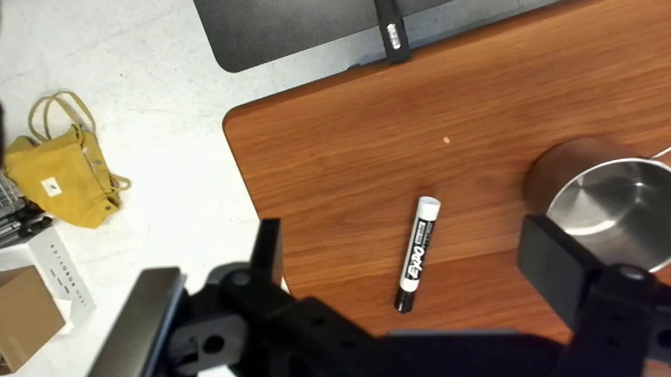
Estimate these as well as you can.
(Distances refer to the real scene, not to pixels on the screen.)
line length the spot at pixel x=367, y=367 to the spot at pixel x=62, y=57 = 143.6 cm
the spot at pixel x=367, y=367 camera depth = 7.9 cm
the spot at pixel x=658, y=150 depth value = 35.9 cm
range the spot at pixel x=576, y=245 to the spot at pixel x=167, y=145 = 126.9 cm
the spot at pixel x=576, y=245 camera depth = 13.7 cm
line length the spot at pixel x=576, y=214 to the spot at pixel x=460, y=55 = 17.1 cm
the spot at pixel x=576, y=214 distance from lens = 38.6 cm
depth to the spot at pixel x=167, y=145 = 126.7 cm
